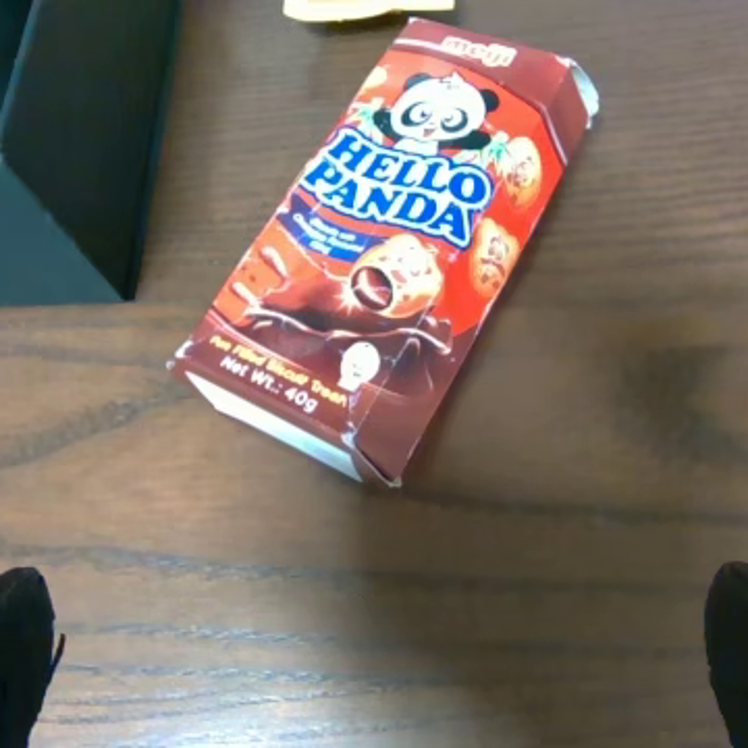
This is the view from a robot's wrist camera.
Operator: I need the distance between the fingertips and the Hello Panda box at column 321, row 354. Measure in centimeters. No need to be exact.
Robot: Looks like 9 cm.
